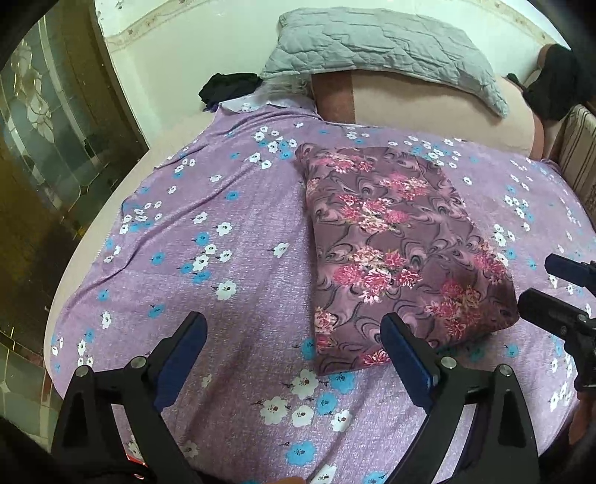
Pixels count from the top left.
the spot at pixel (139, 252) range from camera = 30.6 centimetres.
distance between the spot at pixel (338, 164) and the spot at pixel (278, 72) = 31.9 centimetres.
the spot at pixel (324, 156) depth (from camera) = 30.8 centimetres.
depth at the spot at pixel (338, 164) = 29.2 centimetres.
